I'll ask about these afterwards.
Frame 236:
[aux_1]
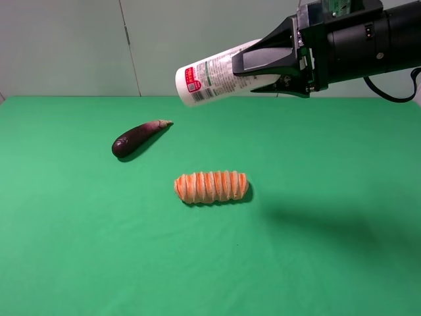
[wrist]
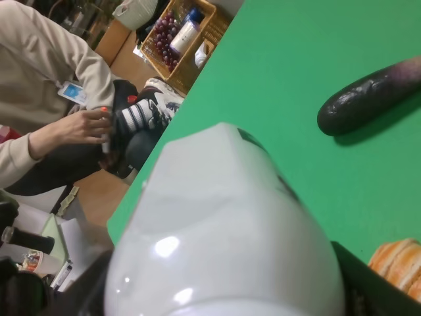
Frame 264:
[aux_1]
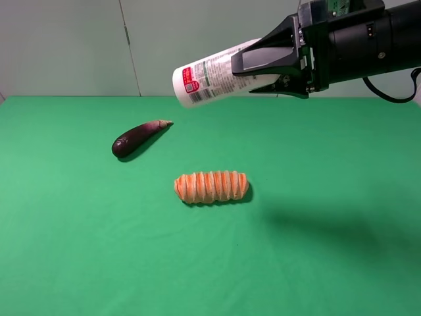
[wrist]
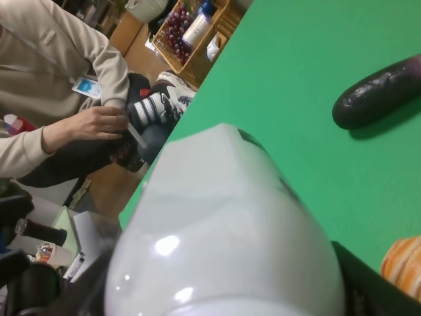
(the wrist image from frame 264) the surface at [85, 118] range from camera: 873 mm
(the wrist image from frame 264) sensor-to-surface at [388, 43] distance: 458 mm
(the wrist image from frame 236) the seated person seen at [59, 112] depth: 1144 mm
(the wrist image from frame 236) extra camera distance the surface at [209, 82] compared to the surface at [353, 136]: 276 mm
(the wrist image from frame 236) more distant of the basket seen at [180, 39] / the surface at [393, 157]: the basket seen at [180, 39]
